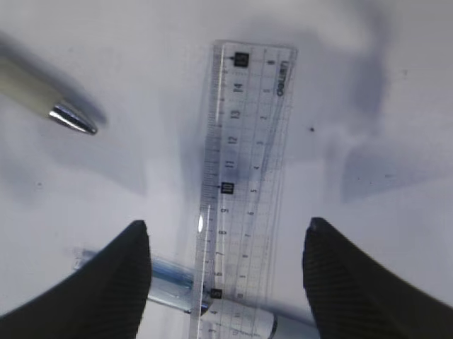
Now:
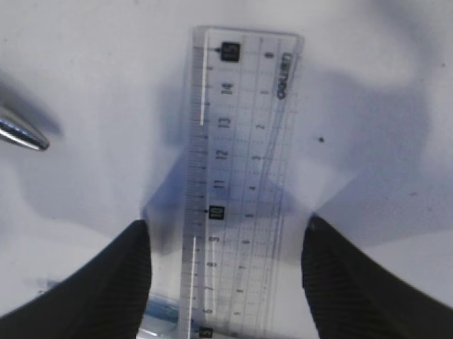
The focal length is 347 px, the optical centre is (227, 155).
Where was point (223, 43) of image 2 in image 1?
[236, 53]
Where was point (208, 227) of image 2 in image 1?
[220, 200]
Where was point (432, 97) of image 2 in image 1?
[396, 96]
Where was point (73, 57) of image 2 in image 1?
[121, 62]
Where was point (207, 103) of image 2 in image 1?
[222, 99]
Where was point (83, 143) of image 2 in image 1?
[123, 130]
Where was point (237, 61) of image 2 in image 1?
[246, 66]
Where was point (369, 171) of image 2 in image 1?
[349, 154]
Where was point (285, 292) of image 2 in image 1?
[282, 258]
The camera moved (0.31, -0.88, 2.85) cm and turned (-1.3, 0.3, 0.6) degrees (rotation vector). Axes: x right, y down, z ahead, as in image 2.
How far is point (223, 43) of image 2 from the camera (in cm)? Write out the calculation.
Match in image 1: (236, 53)
Lens distortion: small
With the camera's turn undone = (236, 53) rotated by (1.3, -0.3, -0.6) degrees = (233, 44)
Shift in x = 233 - 223 = 10 px
Pixels from centre = 233 - 227 = 6 px
Depth = (focal length × move right - pixels from centre × move ahead) / shift = (347 × 0.31 - 6 × 2.85) / 10 = (107.57 - 17.1) / 10 = 90.47 / 10 = 9.0 cm
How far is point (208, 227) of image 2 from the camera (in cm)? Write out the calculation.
Match in image 1: (220, 200)
Lens distortion: small
With the camera's turn undone = (220, 200) rotated by (1.3, -0.3, -0.6) degrees = (219, 192)
Shift in y = 192 - 227 = -35 px
Pixels from centre = 192 - 155 = 37 px
Depth = (focal length × move down - pixels from centre × move ahead) / shift = (347 × (-0.88) - 37 × 2.85) / (-35) = (-305.36 - 105.45) / (-35) = -410.81 / (-35) = 11.7 cm
